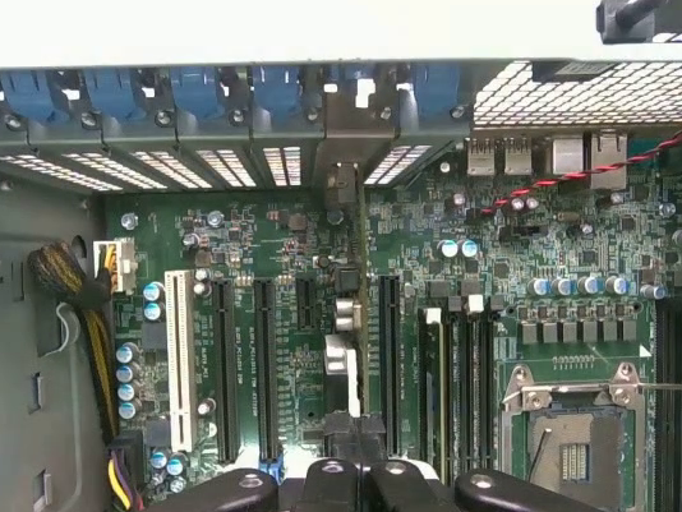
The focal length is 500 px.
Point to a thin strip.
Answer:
[363,271]

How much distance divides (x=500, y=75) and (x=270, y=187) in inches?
4.62

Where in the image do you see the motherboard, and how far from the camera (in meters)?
(289,240), 0.247 meters

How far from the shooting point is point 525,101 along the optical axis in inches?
7.25

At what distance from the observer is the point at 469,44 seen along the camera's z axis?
10.1 centimetres

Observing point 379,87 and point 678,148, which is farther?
point 678,148

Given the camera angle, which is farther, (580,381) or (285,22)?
(580,381)

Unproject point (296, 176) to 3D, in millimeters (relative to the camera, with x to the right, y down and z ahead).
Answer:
(-18, -33, 209)

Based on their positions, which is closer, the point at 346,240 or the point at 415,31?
the point at 415,31

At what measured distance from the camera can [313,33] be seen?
0.323ft

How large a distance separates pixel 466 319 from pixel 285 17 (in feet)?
0.593

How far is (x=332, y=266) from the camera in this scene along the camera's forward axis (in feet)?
0.815

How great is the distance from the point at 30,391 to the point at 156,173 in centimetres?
9.4

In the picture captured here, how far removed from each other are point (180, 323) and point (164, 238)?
0.043 meters

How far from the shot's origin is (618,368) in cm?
25.8

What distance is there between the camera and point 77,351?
0.217 metres

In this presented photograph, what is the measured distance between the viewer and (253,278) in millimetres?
245

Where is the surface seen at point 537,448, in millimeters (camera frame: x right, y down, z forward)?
(100, 98, 254)

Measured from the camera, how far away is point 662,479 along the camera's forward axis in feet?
0.853
